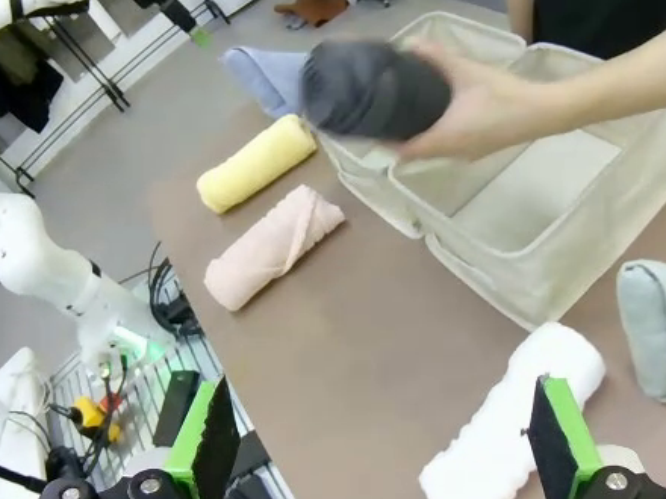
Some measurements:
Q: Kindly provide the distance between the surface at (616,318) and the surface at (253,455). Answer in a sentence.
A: My estimate is 22.4 in.
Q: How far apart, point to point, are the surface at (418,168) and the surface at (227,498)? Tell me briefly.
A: Roughly 22.4 in in a straight line.
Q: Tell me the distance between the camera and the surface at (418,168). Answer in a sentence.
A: The camera is 25.5 in from the surface at (418,168).
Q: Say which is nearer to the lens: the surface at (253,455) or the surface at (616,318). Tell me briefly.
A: Closer: the surface at (616,318)
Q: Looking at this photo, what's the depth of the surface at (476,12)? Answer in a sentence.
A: I'd say 101.6 in.
